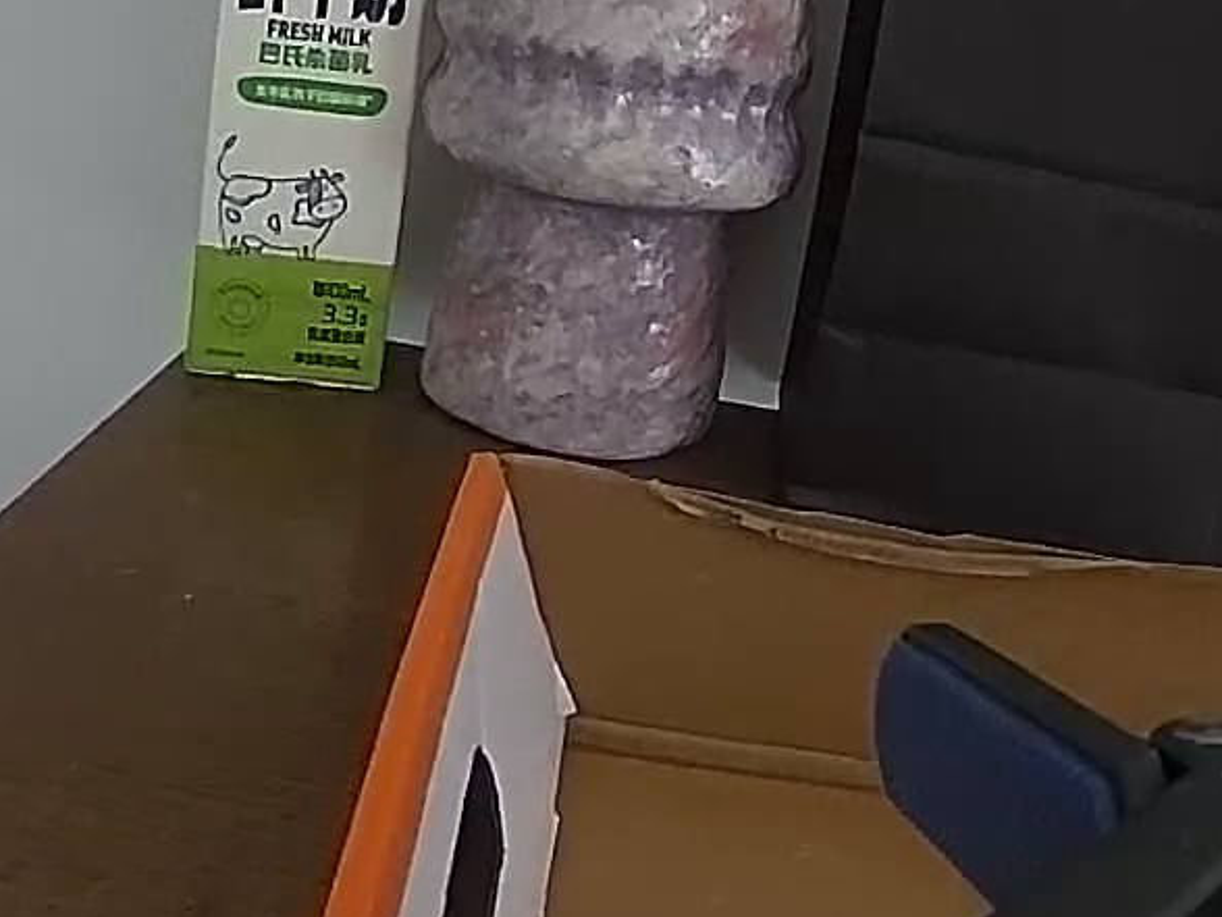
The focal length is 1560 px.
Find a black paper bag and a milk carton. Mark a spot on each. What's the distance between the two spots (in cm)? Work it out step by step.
Black paper bag: pixel (1210, 53), depth: about 46.1 cm
Milk carton: pixel (316, 73), depth: about 54.5 cm
Difference across the image: about 29.8 cm
Depth difference = 54.5 - 46.1 = 8.4 cm
Distance = sqrt(difference across the image^2 + depth difference^2) = sqrt(29.8^2 + 8.4^2) = 31.0 cm
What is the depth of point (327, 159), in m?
0.553
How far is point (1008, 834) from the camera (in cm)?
10.7
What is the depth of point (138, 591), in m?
0.416
